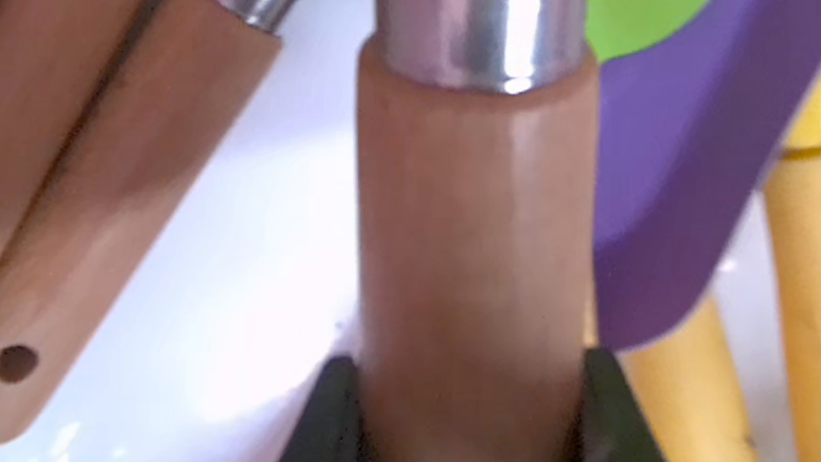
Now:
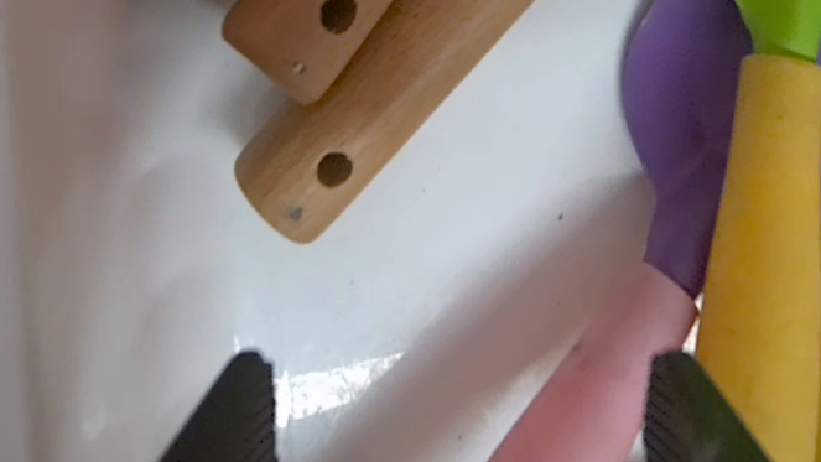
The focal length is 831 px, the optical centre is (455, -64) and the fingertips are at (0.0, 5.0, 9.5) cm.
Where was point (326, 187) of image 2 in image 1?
[9, 384]
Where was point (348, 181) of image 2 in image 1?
[38, 370]
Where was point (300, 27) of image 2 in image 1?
out of view
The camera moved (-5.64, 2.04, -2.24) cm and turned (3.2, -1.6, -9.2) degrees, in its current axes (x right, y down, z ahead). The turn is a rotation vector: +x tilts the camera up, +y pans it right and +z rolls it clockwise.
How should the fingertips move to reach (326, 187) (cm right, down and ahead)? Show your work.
Match in image 1: (9, 384)
Lens distortion: small
Without the rotation = (9, 384) rotated by (-3.2, 1.6, 9.2) degrees = (-44, 360)
Disparity in x = -44 - 326 = -370 px
Pixels from centre = -44 - 455 = -499 px
Depth = (focal length * move right - pixels from centre * move ahead) / disparity = (831 * (-5.64) - (-499) * (-2.24)) / (-370) = (-4686.84 - 1117.76) / (-370) = -5804.6 / (-370) = 15.7 cm
Right of the camera ~ -2.4 cm
Down from the camera ~ 4.4 cm
Offset = (right, down, depth) - fingertips = (-2.4, 4.4, 15.7) - (0.0, 5.0, 9.5) = (-2.4, -0.6, 6.2) cm
Would closing now pinch that exact spot? no
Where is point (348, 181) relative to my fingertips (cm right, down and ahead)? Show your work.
Match in image 1: (38, 370)
Lens distortion: small
Without the rotation = (38, 370) rotated by (-3.2, 1.6, 9.2) degrees = (-13, 351)
Disparity in x = -13 - 348 = -361 px
Pixels from centre = -13 - 455 = -468 px
Depth = (focal length * move right - pixels from centre * move ahead) / disparity = (831 * (-5.64) - (-468) * (-2.24)) / (-361) = (-4686.84 - 1048.32) / (-361) = -5735.16 / (-361) = 15.9 cm
Right of the camera ~ -2.0 cm
Down from the camera ~ 4.4 cm
Offset = (right, down, depth) - fingertips = (-2.0, 4.4, 15.9) - (0.0, 5.0, 9.5) = (-2.0, -0.6, 6.4) cm
Would closing now pinch that exact spot? no
